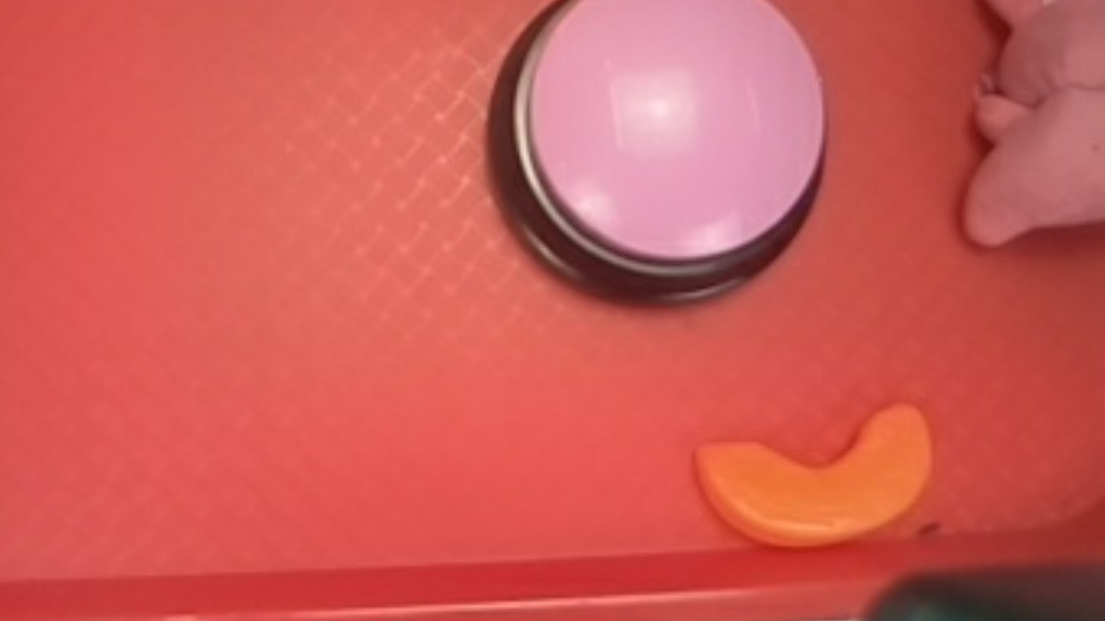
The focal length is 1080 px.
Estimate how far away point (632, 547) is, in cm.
28.6
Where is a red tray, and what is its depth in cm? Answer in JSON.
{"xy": [121, 89], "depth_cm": 29.3}
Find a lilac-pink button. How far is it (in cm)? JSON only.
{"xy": [661, 121], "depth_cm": 25.5}
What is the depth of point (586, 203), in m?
0.255
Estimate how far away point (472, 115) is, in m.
0.293
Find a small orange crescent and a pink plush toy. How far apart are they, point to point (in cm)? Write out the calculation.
Small orange crescent: at (820, 476), depth ≈ 28.0 cm
Pink plush toy: at (1070, 102), depth ≈ 26.8 cm
Offset in the image plane ≈ 11.5 cm
Depth offset = 28.0 − 26.8 = 1.2 cm
Straight-line distance = √(offset in the image plane² + depth offset²) = √(11.5² + 1.2²) = 11.6 cm
